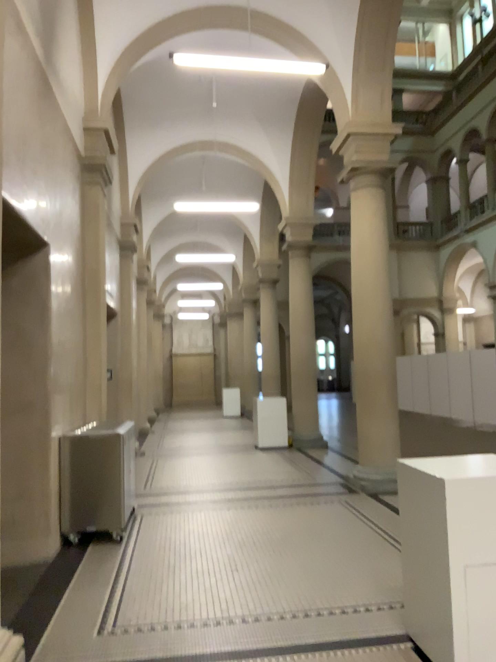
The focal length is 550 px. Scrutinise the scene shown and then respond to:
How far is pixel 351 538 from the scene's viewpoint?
4.91m

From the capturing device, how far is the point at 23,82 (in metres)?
3.34

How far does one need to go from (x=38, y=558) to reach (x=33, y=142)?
10.3ft

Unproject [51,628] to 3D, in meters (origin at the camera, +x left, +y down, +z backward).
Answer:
(1.20, 1.81, -3.36)

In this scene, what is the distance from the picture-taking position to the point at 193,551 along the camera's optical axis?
4719 millimetres

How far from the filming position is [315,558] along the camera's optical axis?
4422mm

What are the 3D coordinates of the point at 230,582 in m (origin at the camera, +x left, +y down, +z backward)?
(0.14, 1.84, -4.04)

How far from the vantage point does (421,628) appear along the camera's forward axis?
2.89 metres

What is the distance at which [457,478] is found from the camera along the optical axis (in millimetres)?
2711

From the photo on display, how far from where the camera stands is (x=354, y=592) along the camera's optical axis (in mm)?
3760

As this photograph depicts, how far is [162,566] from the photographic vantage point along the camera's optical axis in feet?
14.4

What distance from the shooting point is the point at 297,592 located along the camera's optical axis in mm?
3809

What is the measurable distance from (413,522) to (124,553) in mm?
2786

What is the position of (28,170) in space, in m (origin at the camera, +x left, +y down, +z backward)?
(1.58, -1.13, -3.96)
